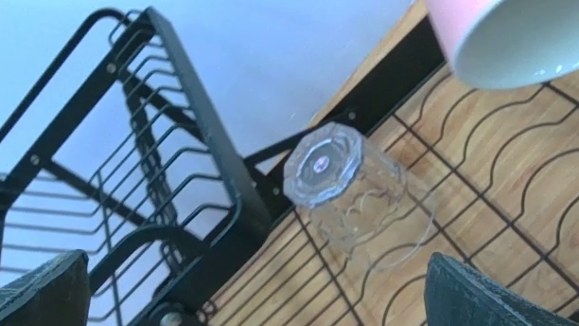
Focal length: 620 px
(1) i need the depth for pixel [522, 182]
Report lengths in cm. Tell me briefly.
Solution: Measured from the camera, pixel [522, 182] is 45.8 cm away.
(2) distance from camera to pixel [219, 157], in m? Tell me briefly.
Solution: Along the camera's viewing axis, pixel [219, 157] is 0.260 m out.
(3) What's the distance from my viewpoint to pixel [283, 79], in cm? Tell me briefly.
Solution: From the viewpoint of this photo, pixel [283, 79] is 64.1 cm away.
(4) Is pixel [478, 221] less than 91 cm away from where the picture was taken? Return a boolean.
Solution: True
